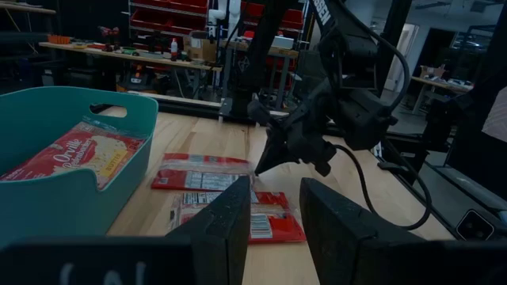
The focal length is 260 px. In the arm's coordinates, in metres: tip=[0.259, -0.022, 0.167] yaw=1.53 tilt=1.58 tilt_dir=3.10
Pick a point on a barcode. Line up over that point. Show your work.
Barcode: at (261, 232)
Going straight down, the gripper lands: below the picture
Gap right in the picture ≈ 0.026 m
Gap up in the picture ≈ 0.180 m
Picture right, in the arm's axes = (cos(yaw), sin(yaw)) = (cos(1.53), sin(1.53)) = (0.041, 0.999)
Picture up, in the arm's axes = (-sin(yaw), cos(yaw)) = (-0.999, 0.041)
Move = gap right * picture right + gap up * picture up = 0.026 * (0.041, 0.999) + 0.180 * (-0.999, 0.041) = (-0.179, 0.033) m
Target = tip + move = (0.259, -0.022) + (-0.179, 0.033) = (0.080, 0.011) m
Distance to move = sqrt((-0.179)^2 + 0.033^2) = 0.182 m
Already lined up (within 0.02 m)? 0.182 >= 0.02, so no
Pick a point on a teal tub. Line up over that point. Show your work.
Teal tub: at (55, 205)
Going straight down, the gripper lands: below the picture
Gap right in the picture ≈ -0.166 m
Gap up in the picture ≈ 0.088 m
Picture right, in the arm's axes = (cos(yaw), sin(yaw)) = (cos(1.53), sin(1.53)) = (0.041, 0.999)
Picture up, in the arm's axes = (-sin(yaw), cos(yaw)) = (-0.999, 0.041)
Move = gap right * picture right + gap up * picture up = -0.166 * (0.041, 0.999) + 0.088 * (-0.999, 0.041) = (-0.095, -0.162) m
Target = tip + move = (0.259, -0.022) + (-0.095, -0.162) = (0.164, -0.184) m
Distance to move = sqrt((-0.095)^2 + (-0.162)^2) = 0.188 m
Already lined up (within 0.02 m)? 0.188 >= 0.02, so no
